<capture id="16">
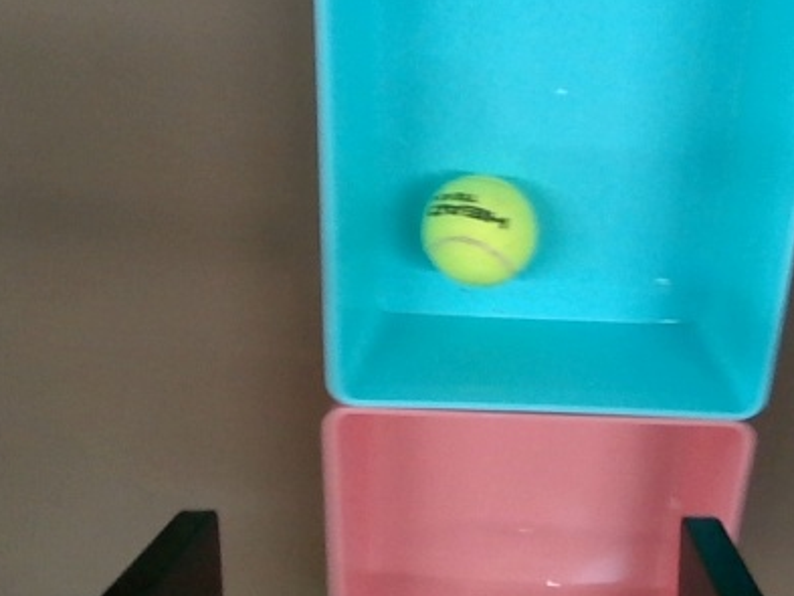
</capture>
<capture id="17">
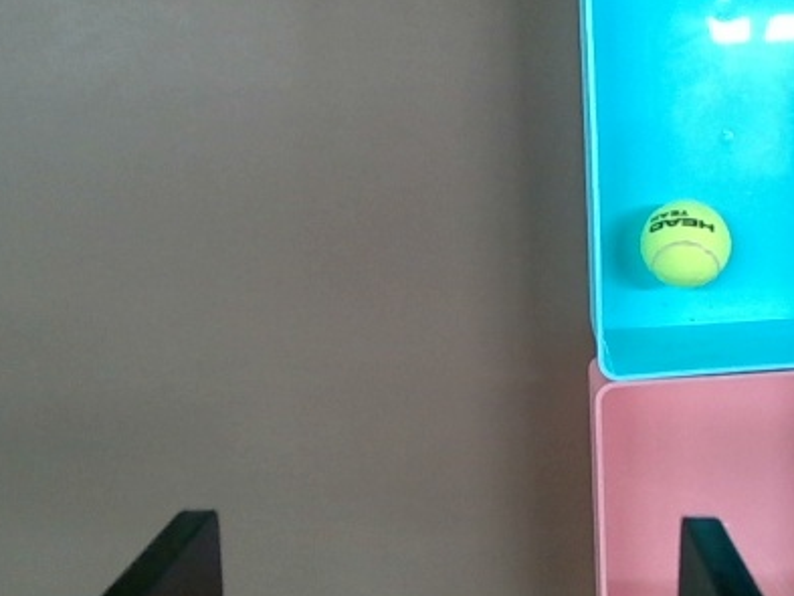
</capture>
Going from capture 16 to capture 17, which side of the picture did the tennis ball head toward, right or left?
right
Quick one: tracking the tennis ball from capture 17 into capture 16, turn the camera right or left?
left
